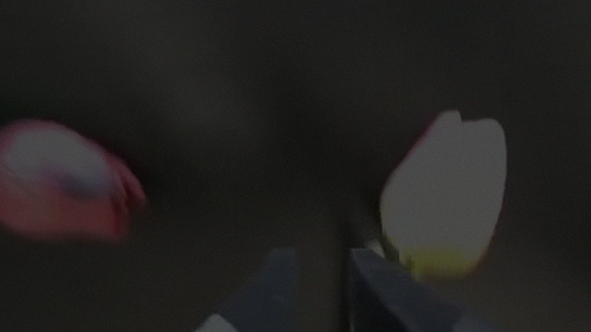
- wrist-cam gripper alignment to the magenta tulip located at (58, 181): 7.5 centimeters to the left, then 0.7 centimeters up
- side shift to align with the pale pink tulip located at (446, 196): 3.7 centimeters to the right
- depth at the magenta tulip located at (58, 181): 14.4 centimeters
